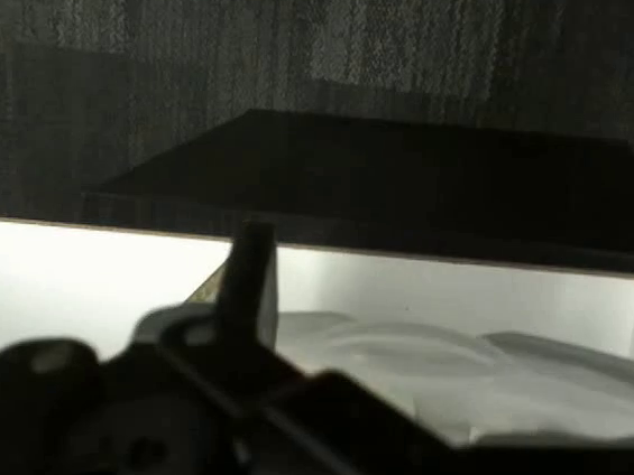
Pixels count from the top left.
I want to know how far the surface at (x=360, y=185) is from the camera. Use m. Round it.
around 0.75 m

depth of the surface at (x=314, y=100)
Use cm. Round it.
around 110 cm

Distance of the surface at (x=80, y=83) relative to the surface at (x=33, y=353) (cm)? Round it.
around 113 cm

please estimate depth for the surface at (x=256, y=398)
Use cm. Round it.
around 10 cm

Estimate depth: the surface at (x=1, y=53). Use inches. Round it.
around 46 in

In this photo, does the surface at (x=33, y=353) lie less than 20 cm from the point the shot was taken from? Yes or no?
yes

